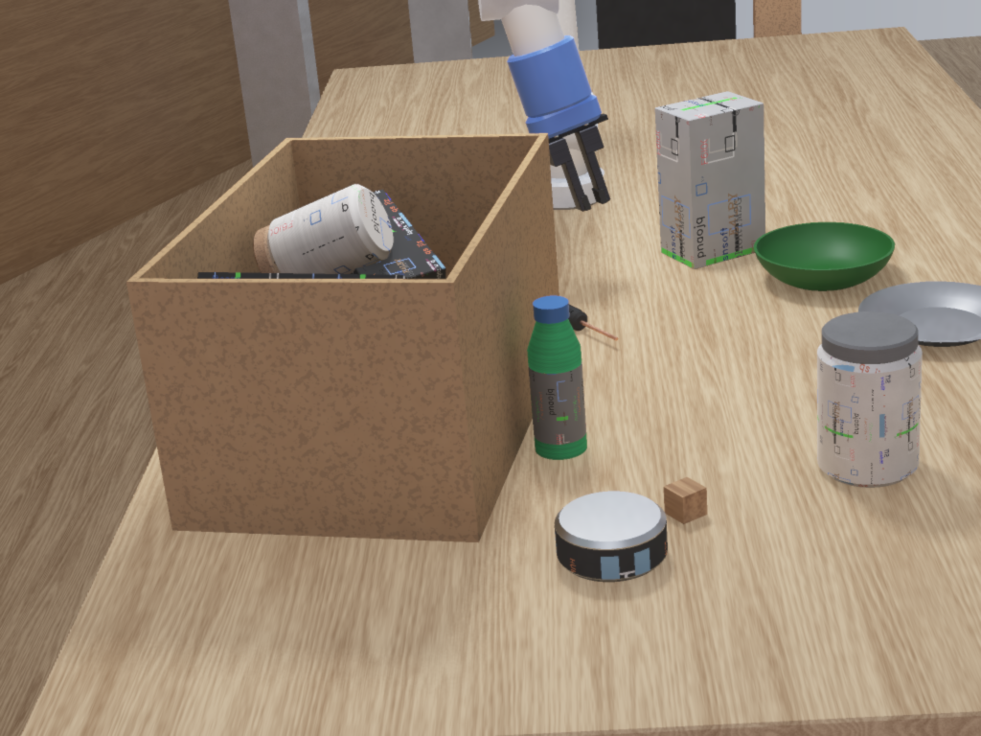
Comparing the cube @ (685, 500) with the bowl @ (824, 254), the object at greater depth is the bowl.
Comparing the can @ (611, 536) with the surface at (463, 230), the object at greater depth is the surface at (463, 230).
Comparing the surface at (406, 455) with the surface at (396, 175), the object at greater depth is the surface at (396, 175).
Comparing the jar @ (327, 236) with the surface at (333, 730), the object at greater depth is the jar @ (327, 236).
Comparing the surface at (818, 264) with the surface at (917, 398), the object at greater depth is the surface at (818, 264).
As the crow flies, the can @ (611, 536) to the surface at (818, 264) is 65 cm.
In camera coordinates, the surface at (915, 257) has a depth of 177 cm.
